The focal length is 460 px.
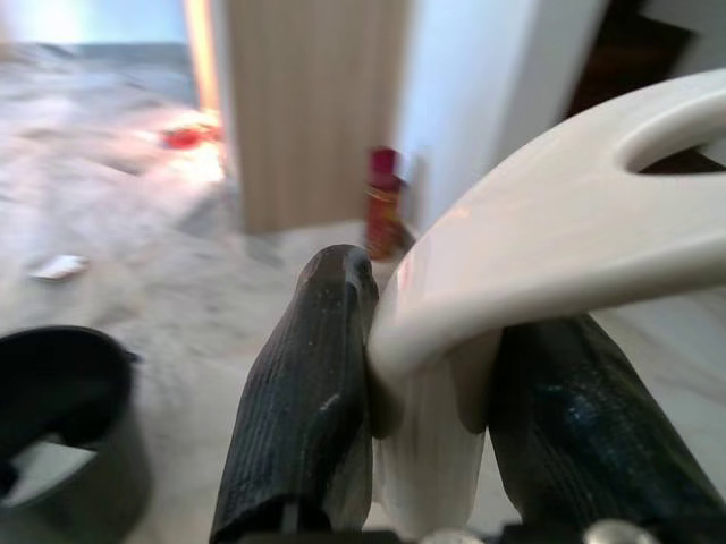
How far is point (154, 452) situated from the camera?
33.33 inches

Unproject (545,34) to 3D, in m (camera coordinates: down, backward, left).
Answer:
(-0.428, -0.838, -0.335)

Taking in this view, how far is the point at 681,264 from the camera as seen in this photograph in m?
0.064

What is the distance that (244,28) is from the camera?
1.035 metres

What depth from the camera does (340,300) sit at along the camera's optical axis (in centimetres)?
7.0

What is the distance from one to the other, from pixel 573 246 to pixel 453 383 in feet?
0.089

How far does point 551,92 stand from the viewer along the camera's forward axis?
2.999 feet

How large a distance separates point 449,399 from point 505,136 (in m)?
0.958

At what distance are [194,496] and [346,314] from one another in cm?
89.9

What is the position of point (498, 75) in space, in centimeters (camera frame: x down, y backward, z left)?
(-38.0, -90.2, -26.8)

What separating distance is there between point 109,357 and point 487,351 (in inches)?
32.33

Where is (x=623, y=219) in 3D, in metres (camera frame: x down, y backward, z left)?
(-0.007, -0.067, -0.038)

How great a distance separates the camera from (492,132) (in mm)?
940

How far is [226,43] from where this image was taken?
1054 millimetres

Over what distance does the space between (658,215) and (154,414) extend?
980 mm

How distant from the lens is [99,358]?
76.1 cm

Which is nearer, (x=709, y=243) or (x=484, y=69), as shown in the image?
(x=709, y=243)

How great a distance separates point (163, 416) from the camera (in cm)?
88.4
